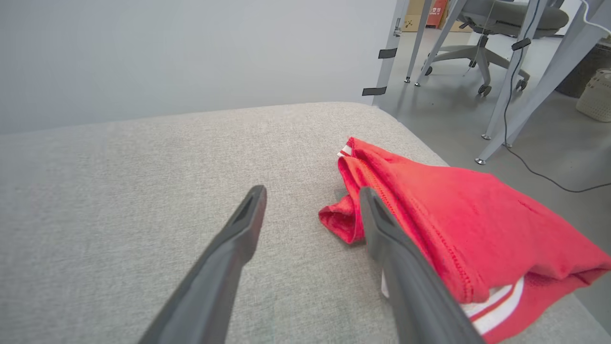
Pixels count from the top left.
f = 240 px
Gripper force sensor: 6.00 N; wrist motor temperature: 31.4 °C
What's the 3D distance the surface at 159,166 to the red jersey located at 453,224? Tell me briefly.
Answer:
Looks like 27 cm.
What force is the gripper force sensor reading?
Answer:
6.00 N
Tell me the distance from the camera to the surface at 276,179. Tell me briefly.
Answer:
Depth: 24 cm.
Between the red jersey located at 453,224 and the surface at 343,138, which is further from where the shot was taken? Tell me briefly.
Answer:
The more distant is the surface at 343,138.
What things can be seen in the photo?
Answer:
Crumpled cloth, grey surface, gripper fingers, office chair, cable
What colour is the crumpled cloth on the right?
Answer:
Red with white parts
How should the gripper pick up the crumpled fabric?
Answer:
Pinch a raised fold gently between the fingers and lift slowly.
